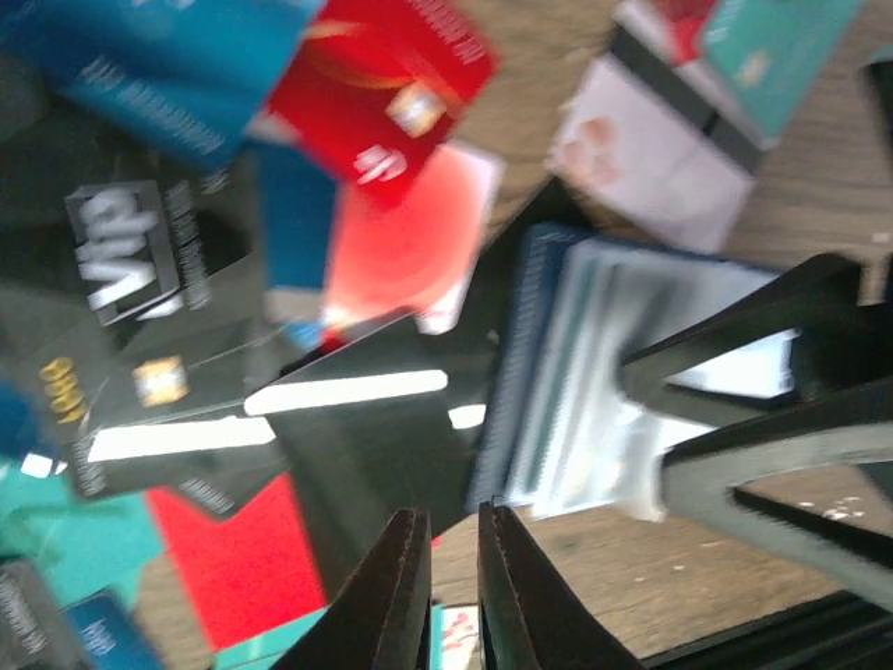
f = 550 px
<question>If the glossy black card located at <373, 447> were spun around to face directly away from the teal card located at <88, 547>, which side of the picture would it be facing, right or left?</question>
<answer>Right.</answer>
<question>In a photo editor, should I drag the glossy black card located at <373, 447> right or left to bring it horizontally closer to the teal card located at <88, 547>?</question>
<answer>Left.</answer>
